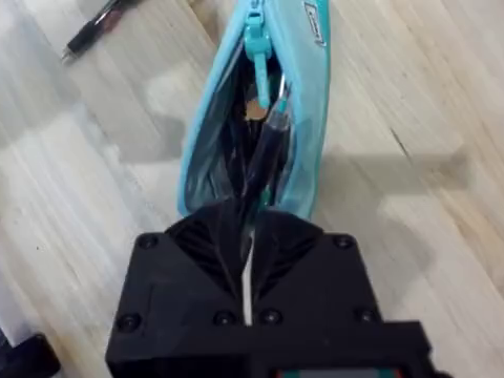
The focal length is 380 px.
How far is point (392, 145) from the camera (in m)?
0.341
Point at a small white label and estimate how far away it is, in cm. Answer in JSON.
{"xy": [314, 26], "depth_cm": 29.8}
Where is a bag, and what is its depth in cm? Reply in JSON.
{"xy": [272, 58], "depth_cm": 26.9}
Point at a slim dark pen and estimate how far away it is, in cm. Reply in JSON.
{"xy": [99, 25], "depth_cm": 37.2}
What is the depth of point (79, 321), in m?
0.399
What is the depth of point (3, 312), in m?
0.412
